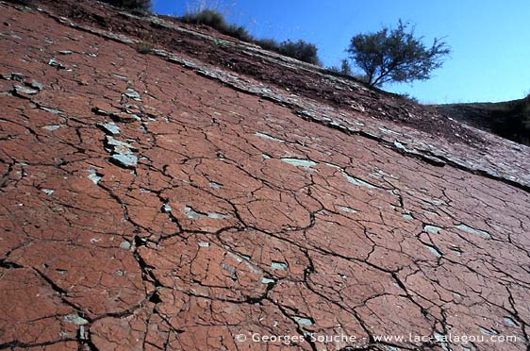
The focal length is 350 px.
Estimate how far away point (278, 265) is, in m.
1.544
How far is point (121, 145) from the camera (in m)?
2.117
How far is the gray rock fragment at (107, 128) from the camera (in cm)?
226.0
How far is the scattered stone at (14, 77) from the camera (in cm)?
251.0
